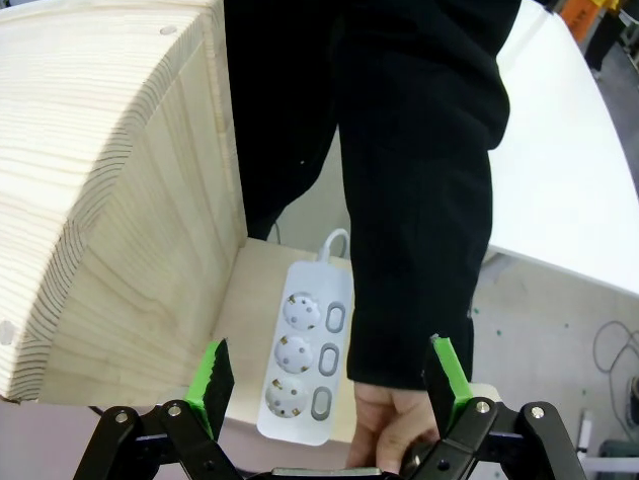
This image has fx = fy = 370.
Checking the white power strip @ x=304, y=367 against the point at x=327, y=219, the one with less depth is the white power strip @ x=304, y=367.
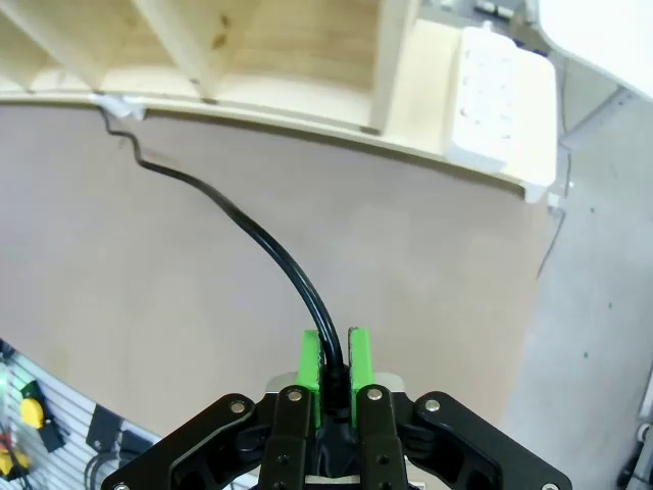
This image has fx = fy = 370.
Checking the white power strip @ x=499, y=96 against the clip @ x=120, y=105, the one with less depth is the white power strip.
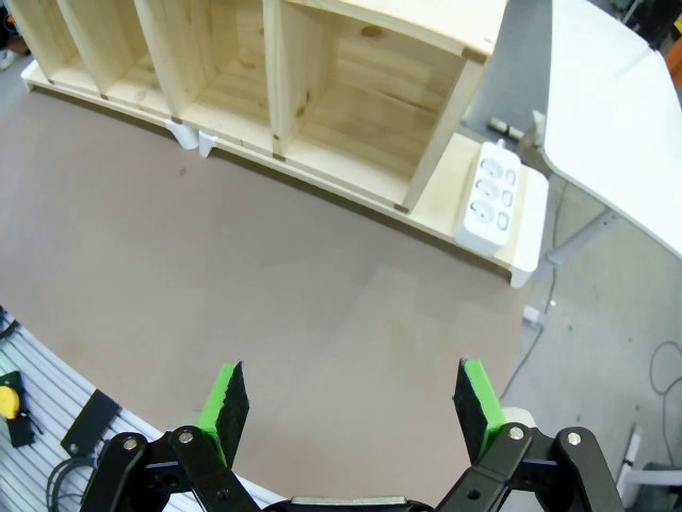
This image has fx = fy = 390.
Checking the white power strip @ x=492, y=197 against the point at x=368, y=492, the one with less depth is the point at x=368, y=492.
